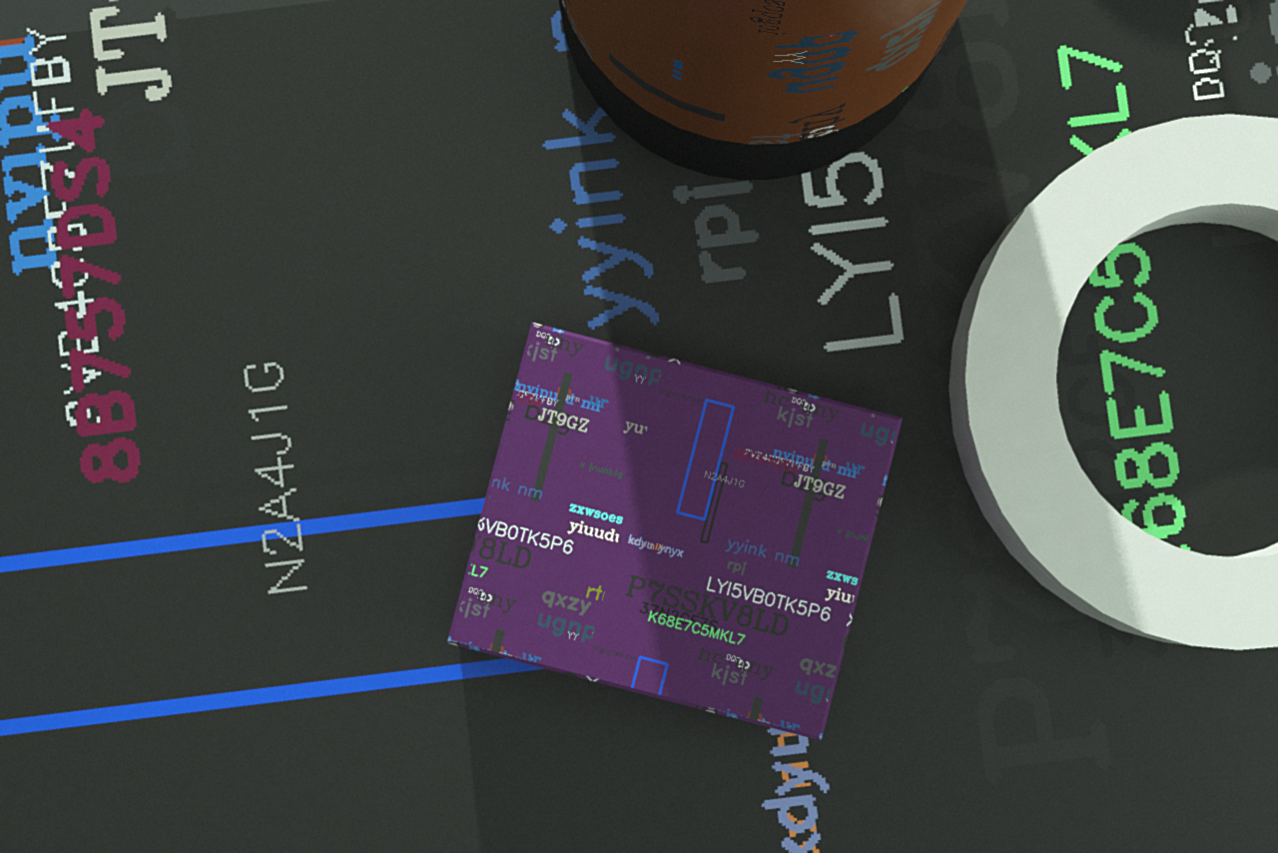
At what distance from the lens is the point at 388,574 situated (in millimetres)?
468

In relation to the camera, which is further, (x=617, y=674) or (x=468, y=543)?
(x=468, y=543)

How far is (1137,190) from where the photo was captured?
1.473 feet

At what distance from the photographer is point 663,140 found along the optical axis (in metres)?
0.455

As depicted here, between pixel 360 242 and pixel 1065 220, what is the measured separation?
15.6cm

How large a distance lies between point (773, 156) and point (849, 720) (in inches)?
4.95

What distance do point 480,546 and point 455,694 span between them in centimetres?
4.4

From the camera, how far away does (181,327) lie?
47.2cm

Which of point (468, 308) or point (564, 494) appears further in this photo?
point (468, 308)

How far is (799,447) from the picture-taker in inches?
17.37

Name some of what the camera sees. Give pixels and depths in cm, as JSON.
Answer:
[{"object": "box", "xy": [675, 531], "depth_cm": 44.0}]

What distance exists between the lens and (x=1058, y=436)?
44.5cm

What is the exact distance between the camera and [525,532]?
44.0cm

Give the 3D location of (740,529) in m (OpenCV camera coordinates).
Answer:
(0.021, 0.022, 0.440)

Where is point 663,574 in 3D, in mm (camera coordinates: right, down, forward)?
(5, 31, 439)

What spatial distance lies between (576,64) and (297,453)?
0.354 feet

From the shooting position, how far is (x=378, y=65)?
476 mm
